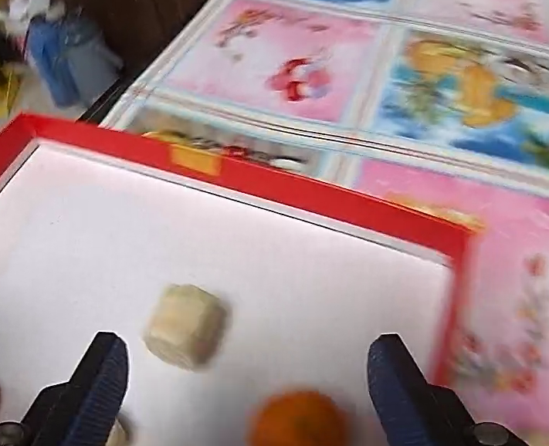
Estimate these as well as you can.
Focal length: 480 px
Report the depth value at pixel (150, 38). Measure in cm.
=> 141.7
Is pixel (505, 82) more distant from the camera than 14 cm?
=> Yes.
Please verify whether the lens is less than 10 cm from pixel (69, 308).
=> No.
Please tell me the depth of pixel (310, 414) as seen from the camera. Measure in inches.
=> 6.0
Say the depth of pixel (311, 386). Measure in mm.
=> 183
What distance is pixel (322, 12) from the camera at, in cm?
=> 36.0
